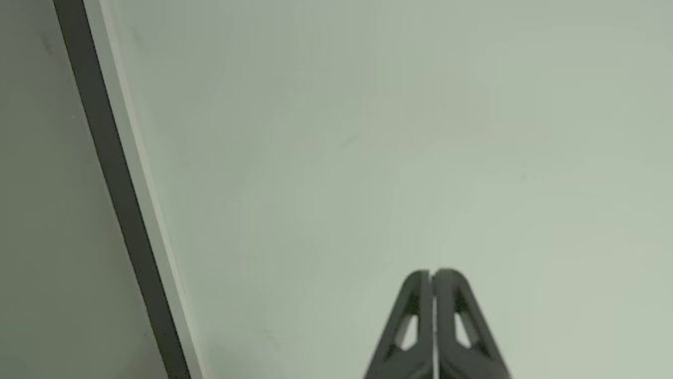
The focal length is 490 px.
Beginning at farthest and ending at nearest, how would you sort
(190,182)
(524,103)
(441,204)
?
(190,182) → (441,204) → (524,103)

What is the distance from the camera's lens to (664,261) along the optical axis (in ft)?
2.18

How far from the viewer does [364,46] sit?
0.65 m

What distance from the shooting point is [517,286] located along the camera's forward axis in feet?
2.40

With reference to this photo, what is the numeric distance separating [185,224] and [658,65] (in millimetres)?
715

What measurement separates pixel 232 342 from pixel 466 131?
558 millimetres

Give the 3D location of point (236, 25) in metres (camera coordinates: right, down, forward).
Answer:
(-0.122, -0.207, 0.673)

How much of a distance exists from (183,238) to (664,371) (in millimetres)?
844

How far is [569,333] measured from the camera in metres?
0.74

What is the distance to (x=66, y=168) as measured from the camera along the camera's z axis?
72.9 cm

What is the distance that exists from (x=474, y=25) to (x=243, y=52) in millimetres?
299

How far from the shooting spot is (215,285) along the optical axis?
2.774ft

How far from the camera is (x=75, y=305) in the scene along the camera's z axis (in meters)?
0.73

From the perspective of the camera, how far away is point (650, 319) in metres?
0.70

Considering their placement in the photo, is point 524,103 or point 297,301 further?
point 297,301

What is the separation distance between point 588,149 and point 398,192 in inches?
10.80

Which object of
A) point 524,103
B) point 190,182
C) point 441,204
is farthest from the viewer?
point 190,182

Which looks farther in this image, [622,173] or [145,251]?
[145,251]

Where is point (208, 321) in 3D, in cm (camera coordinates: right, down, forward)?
(-22.1, 23.3, 88.2)

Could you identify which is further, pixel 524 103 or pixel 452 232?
pixel 452 232

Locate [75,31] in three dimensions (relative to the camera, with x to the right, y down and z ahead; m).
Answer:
(-0.335, -0.203, 0.715)

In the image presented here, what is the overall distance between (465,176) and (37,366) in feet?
2.03

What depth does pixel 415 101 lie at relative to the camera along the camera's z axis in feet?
2.16
